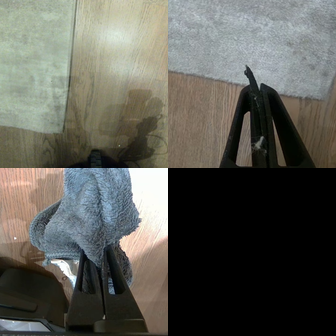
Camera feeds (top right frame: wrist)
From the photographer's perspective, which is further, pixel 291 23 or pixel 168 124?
pixel 168 124

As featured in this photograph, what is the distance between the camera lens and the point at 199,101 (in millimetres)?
505

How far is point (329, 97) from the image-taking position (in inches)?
20.25

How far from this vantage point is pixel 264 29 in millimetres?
454

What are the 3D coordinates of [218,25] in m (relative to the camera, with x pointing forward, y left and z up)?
(0.450, 0.062, 0.105)

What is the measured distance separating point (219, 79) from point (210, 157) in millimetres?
196

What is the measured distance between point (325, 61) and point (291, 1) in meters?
0.13

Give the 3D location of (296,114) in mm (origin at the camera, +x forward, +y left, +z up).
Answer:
(524, -94, -67)

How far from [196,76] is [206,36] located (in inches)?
3.29

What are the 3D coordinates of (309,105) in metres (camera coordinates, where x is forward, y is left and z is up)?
(0.519, -0.120, -0.047)

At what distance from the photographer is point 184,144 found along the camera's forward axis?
0.54 metres

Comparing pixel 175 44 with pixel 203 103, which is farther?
pixel 203 103

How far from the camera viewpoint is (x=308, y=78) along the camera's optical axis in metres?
0.48

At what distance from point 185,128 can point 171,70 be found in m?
0.14

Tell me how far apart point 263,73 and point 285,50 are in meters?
0.06

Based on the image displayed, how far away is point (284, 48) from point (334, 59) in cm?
9.8

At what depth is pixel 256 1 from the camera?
0.44m

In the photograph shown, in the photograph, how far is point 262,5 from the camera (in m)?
0.44

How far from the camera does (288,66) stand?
47.2 cm

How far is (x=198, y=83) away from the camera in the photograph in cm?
49.2

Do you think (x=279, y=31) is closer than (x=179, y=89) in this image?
Yes
